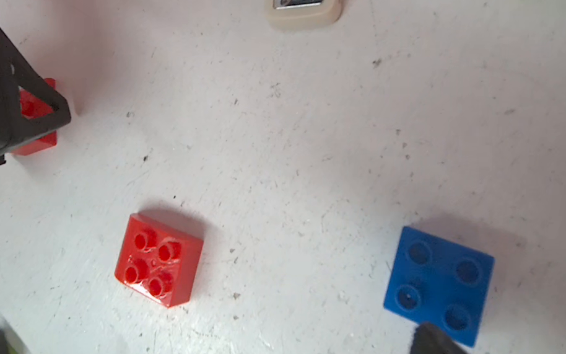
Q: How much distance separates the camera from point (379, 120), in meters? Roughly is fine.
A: 0.21
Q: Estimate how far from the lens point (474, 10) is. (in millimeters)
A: 201
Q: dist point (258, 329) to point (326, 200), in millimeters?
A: 68
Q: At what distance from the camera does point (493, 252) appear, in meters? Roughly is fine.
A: 0.19
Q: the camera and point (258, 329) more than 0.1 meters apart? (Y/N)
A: Y.
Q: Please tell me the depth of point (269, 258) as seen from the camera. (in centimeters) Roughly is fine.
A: 22
